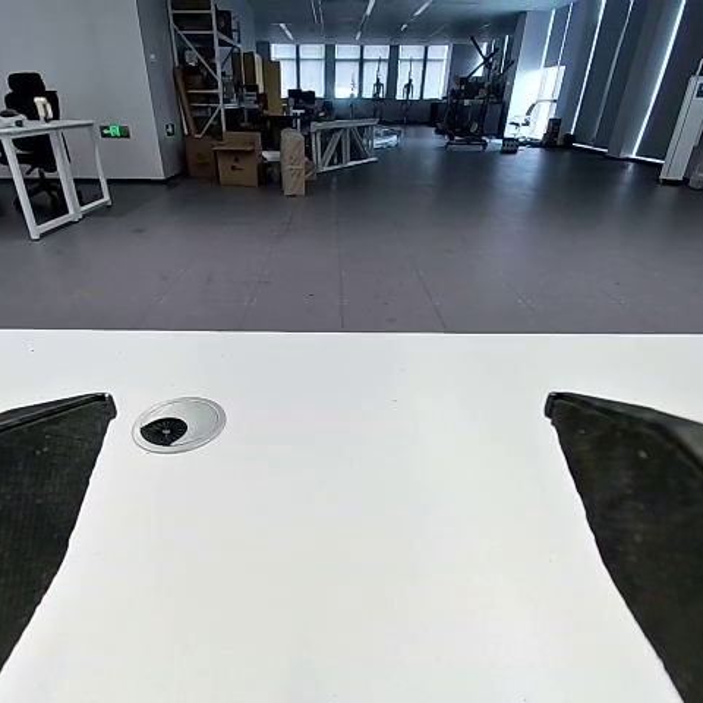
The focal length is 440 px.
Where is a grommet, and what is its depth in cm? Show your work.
Location: (179, 425)
Opposite edges: (132, 432), (224, 418)
Size in the image = √((224 - 132)² + (432 - 418)²) = 93 px
Actual size ≈ 5.9 cm
Distance from the camera = focal length · actual size / size in the image = 440 · 5.9 / 93 = 27.9 cm
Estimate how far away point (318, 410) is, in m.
0.313
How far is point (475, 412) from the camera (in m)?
0.313
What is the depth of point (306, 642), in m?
0.181
